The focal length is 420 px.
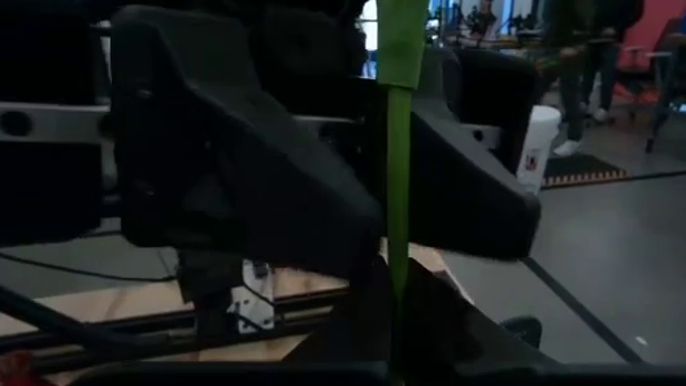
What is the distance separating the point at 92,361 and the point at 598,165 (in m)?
3.665

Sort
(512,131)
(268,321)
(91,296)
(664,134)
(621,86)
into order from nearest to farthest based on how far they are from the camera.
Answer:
(512,131), (268,321), (91,296), (664,134), (621,86)

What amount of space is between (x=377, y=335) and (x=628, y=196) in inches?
133.99

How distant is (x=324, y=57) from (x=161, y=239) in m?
0.074

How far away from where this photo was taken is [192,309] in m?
0.647

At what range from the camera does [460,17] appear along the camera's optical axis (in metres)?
4.811

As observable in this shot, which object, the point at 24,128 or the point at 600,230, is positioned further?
the point at 600,230

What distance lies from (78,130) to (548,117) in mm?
2830

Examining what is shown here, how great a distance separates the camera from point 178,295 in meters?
0.702

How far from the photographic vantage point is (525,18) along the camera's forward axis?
14.263 feet

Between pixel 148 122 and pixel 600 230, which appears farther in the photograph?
pixel 600 230

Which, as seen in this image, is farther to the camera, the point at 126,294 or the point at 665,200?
the point at 665,200

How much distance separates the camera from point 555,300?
1.899m

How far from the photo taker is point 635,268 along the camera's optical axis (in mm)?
2110

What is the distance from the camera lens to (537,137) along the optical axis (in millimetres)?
2588

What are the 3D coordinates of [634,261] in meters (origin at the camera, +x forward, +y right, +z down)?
(2.158, 1.534, 0.363)

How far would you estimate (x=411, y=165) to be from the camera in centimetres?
9.8

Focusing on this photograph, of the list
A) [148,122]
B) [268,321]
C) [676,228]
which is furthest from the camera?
[676,228]

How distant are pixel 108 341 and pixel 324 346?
0.624m

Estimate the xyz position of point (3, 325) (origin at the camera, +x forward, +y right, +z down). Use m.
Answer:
(0.634, -0.510, 0.199)

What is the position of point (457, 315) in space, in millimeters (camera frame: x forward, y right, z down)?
(72, 20, 21)

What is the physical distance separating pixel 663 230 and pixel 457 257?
1.300m

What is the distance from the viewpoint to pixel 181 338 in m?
0.598
